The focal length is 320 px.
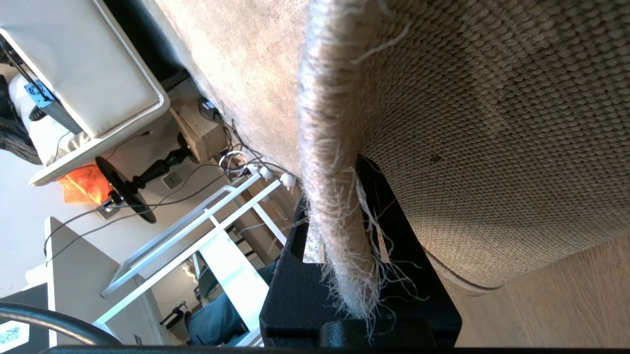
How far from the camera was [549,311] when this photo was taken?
0.448 metres

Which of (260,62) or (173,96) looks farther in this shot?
(173,96)

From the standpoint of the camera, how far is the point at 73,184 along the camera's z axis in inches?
62.52

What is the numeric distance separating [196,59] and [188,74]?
0.276 meters

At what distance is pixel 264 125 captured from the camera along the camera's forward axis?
94.7 centimetres

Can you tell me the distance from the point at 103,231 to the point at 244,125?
1.180 metres

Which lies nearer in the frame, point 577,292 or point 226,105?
point 577,292

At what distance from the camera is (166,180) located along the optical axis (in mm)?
1913

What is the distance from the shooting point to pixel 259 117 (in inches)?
36.67

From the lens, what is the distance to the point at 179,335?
1376 millimetres

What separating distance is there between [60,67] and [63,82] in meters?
0.047

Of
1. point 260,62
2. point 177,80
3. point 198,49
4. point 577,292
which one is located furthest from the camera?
point 177,80

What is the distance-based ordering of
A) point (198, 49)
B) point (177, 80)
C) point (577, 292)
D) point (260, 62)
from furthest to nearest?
point (177, 80) > point (198, 49) > point (260, 62) > point (577, 292)

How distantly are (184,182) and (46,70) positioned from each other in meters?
0.988

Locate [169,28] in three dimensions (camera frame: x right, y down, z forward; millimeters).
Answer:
(-494, -530, 1087)

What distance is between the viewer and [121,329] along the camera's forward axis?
1.005 metres

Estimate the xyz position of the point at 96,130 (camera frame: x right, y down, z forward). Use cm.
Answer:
(-74.7, -18.5, 109.6)

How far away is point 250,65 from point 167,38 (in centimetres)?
67.2

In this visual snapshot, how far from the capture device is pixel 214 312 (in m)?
1.373

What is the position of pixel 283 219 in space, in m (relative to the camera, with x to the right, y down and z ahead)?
(-0.167, 0.187, 1.696)

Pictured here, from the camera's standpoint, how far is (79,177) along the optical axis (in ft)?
5.057

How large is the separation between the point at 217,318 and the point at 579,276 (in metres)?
1.298

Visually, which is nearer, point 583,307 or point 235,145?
point 583,307
